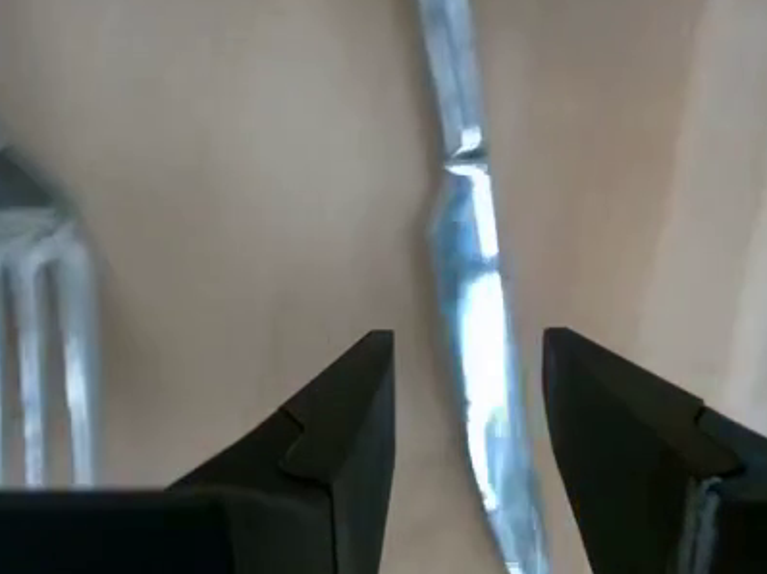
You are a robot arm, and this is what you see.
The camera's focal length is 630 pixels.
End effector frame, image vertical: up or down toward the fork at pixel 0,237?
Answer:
up
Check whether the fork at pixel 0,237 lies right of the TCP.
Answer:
no
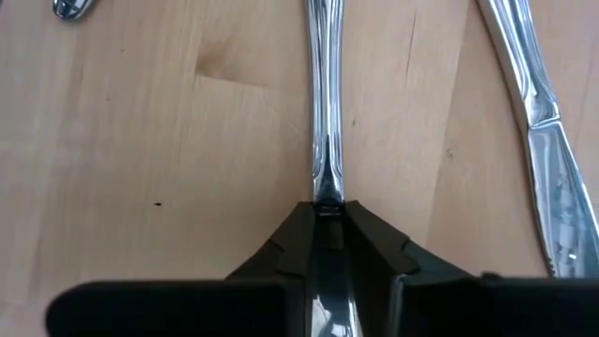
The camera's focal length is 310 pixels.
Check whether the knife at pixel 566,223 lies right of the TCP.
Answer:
yes
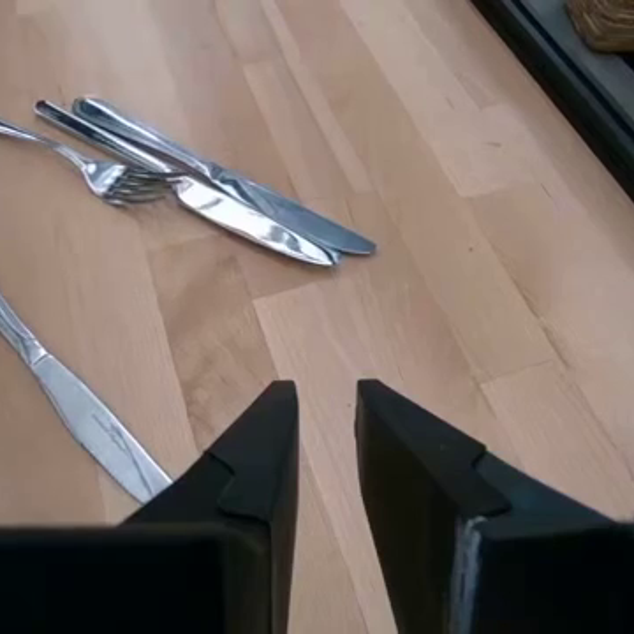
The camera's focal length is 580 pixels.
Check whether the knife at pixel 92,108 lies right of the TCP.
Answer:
no
